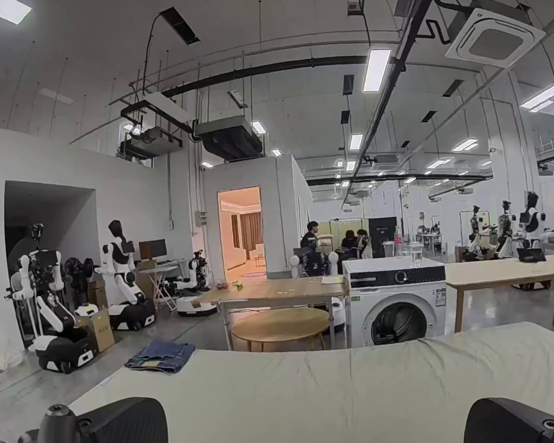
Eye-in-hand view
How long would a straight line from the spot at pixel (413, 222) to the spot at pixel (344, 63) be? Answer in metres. 5.31 m
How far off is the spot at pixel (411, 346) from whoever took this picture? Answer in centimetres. 92 cm
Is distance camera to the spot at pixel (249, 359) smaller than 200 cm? Yes
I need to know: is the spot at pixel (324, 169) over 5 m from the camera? Yes
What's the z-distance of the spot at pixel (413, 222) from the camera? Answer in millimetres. 7226 mm
